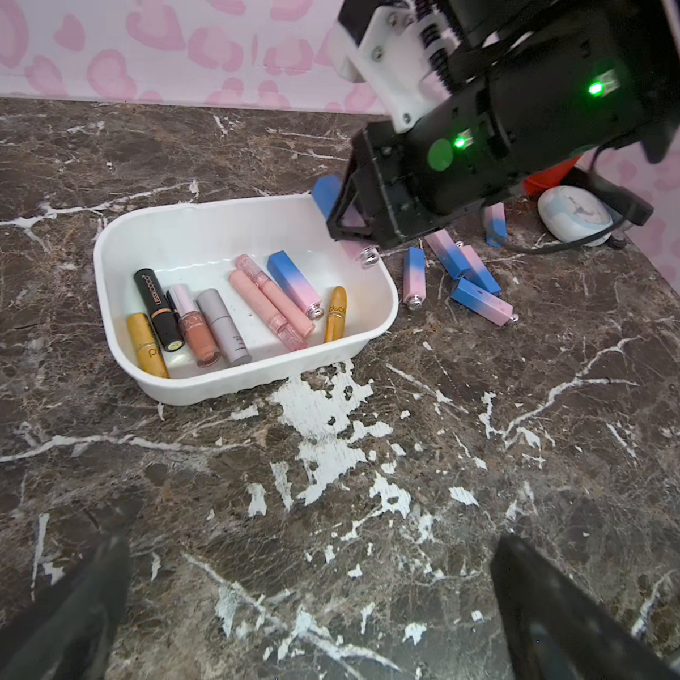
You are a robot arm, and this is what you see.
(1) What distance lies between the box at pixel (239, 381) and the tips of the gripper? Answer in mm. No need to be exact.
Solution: 212 millimetres
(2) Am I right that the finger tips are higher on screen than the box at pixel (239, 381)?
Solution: no
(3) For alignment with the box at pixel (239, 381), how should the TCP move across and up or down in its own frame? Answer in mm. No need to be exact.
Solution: 58 millimetres to the left, 76 millimetres down
